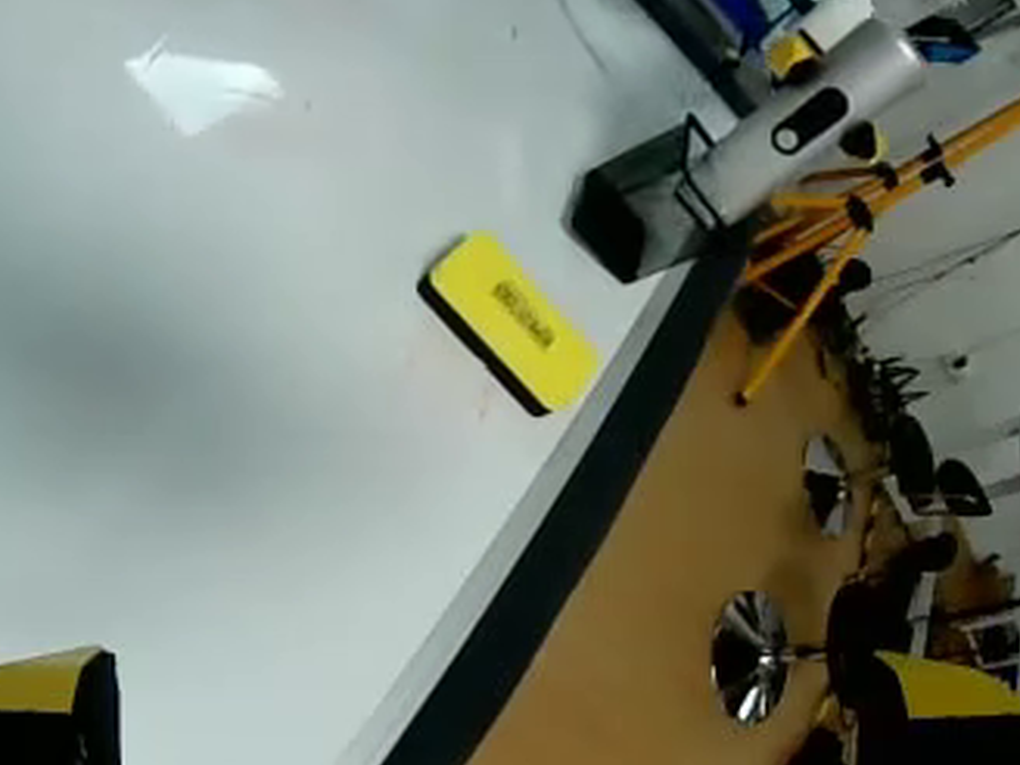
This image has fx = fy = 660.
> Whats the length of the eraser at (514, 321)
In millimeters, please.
It's 114 millimeters long.
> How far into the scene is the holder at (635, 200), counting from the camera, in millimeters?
It's roughly 433 millimeters from the lens.
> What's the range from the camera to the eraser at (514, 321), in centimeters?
The depth is 37.0 centimeters.
